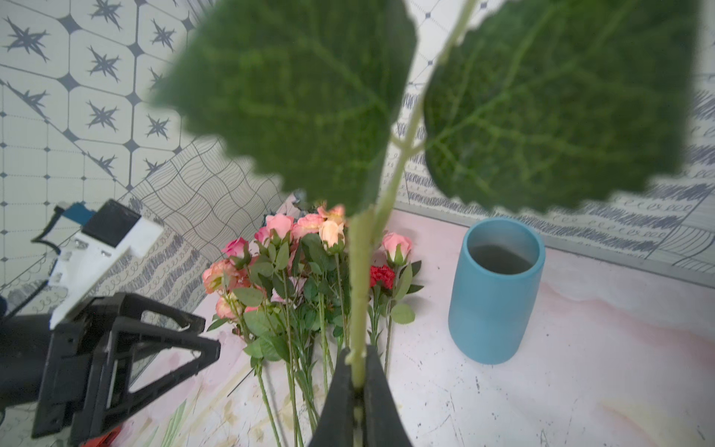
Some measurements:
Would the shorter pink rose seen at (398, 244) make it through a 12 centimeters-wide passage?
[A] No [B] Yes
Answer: [B]
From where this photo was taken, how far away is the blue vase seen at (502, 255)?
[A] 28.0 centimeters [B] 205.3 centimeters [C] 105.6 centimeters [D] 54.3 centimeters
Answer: [A]
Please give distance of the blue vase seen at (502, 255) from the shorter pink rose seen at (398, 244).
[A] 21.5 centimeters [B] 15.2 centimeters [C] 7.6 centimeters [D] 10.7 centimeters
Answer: [A]
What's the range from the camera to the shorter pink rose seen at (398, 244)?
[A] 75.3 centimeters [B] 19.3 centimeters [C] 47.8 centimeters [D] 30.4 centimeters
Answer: [C]
